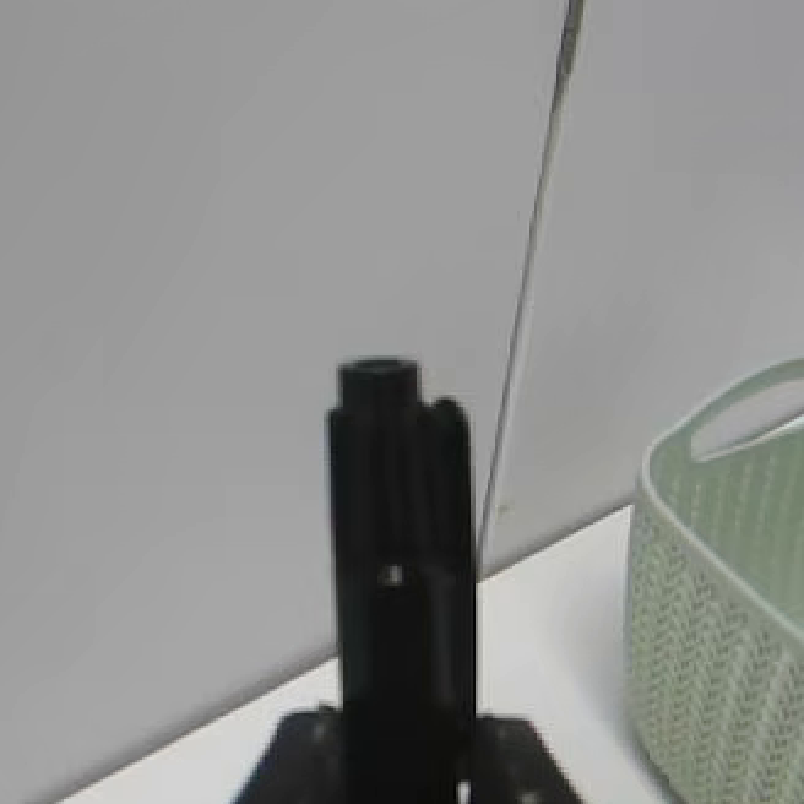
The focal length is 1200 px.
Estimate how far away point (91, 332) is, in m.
0.261
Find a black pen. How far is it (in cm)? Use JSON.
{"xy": [395, 449], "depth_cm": 10.6}
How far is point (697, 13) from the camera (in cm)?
34.4
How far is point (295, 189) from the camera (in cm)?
27.9
